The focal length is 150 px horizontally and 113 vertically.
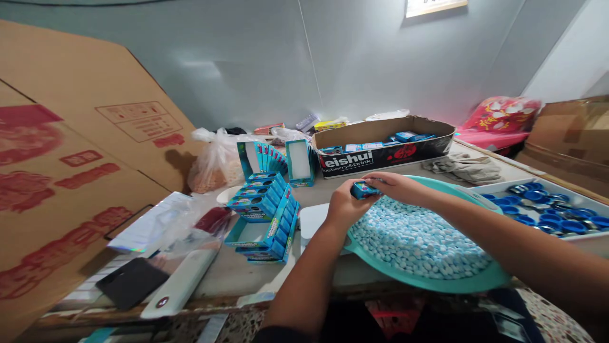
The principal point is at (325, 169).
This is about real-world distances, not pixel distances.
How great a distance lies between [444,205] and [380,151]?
0.32 m

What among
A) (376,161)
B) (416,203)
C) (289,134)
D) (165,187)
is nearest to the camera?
(416,203)

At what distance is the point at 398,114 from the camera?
42.68 inches

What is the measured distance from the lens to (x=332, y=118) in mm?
1158

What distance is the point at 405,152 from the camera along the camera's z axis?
542 millimetres

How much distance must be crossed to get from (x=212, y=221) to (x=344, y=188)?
0.46m

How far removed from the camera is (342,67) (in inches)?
39.10

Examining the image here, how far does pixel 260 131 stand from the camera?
3.719ft

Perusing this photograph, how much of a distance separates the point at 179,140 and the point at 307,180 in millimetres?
686

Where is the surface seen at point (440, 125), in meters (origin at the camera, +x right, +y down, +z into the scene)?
(0.452, -0.229, 0.594)

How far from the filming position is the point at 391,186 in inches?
11.32

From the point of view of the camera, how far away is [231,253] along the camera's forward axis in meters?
0.41

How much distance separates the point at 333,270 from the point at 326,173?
0.40m

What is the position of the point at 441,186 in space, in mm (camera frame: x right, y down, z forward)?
(276, 53, 361)

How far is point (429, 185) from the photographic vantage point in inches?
14.33

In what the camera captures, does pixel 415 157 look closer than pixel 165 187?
Yes

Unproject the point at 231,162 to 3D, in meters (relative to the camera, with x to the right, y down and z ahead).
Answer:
(-0.442, -0.047, 0.714)

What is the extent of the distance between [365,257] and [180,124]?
40.42 inches

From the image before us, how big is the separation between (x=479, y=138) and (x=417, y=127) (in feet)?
2.90

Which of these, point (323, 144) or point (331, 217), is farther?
point (323, 144)

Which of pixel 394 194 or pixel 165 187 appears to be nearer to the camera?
pixel 394 194

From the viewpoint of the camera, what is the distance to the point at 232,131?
1076 mm

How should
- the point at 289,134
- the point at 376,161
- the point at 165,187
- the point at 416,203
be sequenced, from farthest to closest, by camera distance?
the point at 289,134 → the point at 165,187 → the point at 376,161 → the point at 416,203
